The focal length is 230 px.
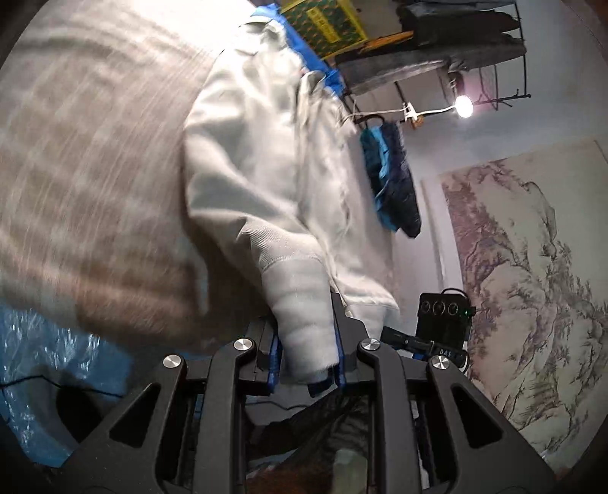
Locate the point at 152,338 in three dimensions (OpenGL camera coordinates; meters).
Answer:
(-0.108, -0.068, -0.130)

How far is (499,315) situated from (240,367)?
4.929 feet

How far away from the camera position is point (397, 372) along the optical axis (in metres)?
0.064

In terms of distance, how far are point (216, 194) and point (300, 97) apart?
268 mm

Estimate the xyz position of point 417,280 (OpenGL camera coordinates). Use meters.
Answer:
(0.714, -0.241, -1.353)

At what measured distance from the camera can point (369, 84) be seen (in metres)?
0.908

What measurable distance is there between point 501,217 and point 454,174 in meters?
0.495

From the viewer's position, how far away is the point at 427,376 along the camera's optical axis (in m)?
0.063

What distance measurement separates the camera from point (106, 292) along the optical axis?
10.6cm

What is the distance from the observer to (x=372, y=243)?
0.602m

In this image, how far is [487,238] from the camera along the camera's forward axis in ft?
3.779

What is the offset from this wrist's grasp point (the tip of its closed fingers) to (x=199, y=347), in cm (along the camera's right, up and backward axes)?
(-8.4, -5.0, -3.1)

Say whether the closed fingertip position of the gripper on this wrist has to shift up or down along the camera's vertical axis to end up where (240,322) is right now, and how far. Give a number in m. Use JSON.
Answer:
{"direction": "down", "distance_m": 0.037}

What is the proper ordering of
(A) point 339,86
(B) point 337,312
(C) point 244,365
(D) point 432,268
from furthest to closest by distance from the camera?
(D) point 432,268 → (A) point 339,86 → (B) point 337,312 → (C) point 244,365

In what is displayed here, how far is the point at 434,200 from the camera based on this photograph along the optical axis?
4.848 feet

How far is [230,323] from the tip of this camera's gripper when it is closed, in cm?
9.4

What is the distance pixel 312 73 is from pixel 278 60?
0.073 m

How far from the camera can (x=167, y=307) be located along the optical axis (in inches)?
5.69

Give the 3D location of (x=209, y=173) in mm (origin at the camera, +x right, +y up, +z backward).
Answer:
(-65, 47, -147)

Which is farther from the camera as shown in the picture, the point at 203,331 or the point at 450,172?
the point at 450,172

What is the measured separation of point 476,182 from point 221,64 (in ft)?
5.692

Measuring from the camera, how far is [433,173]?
154.9 cm

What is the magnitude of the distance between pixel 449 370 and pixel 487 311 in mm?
1441

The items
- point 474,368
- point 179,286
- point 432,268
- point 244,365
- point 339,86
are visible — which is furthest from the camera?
point 432,268

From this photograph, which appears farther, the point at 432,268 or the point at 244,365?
the point at 432,268

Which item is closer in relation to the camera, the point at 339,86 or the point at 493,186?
the point at 339,86

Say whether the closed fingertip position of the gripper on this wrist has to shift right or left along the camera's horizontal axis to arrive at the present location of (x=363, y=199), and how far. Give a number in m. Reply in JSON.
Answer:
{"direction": "right", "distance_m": 0.158}
